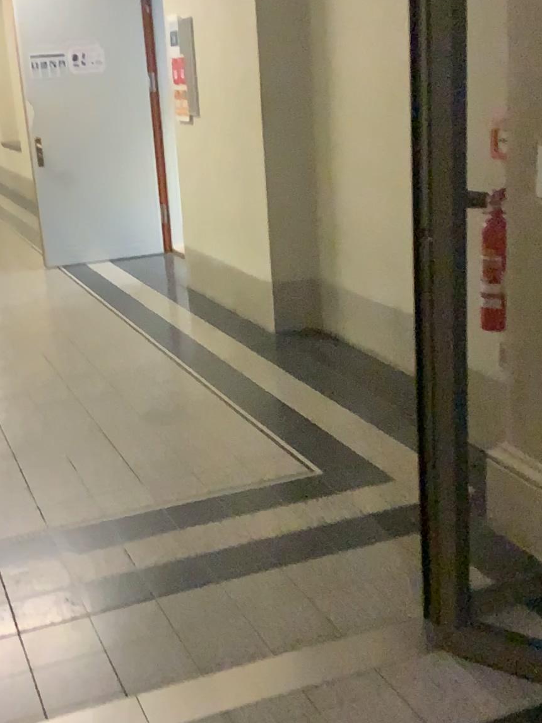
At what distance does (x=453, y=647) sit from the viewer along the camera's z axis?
8.58 feet

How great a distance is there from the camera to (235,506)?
11.7 feet

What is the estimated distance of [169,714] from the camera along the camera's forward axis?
243 cm

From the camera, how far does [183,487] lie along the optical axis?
12.3ft

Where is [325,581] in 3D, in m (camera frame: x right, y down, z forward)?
(0.16, 0.65, 3.01)

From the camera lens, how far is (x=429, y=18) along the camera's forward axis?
7.17 ft

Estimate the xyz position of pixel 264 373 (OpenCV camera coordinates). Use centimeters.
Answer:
(-4, 6, 497)

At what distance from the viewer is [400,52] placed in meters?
4.58

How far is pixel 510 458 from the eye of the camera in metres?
3.15

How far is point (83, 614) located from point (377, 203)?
271 cm

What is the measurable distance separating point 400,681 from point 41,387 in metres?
2.89

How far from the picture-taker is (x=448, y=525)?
2516 mm

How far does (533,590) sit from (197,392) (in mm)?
2215

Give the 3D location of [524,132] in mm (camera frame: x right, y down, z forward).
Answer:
(713, -648, 2860)

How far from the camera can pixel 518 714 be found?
2.37 metres
